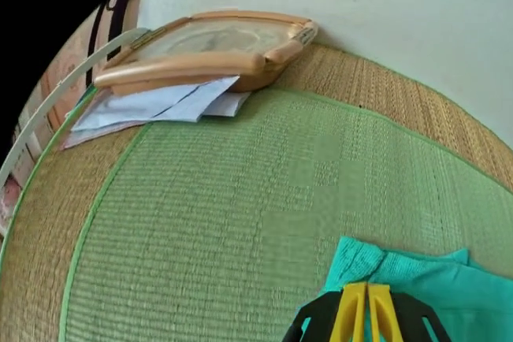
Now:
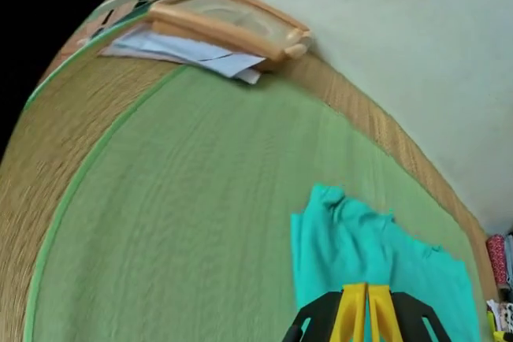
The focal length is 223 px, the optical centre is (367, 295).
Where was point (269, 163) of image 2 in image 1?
[263, 233]
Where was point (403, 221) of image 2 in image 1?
[483, 255]
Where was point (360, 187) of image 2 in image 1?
[416, 221]
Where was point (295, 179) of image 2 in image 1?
[305, 246]
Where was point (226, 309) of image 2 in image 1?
out of view
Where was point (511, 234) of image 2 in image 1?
out of view
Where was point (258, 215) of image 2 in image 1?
[252, 328]
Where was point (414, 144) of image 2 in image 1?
[487, 130]
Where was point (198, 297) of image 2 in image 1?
out of view
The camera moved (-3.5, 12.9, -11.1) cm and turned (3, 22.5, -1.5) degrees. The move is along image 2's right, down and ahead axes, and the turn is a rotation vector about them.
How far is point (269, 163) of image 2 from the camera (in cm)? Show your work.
Match in image 1: (263, 233)
Lens distortion: too large to triangulate
Estimated depth ≈ 26.2 cm
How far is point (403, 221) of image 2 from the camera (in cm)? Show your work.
Match in image 1: (483, 255)
Lens distortion: too large to triangulate
Estimated depth ≈ 50.5 cm
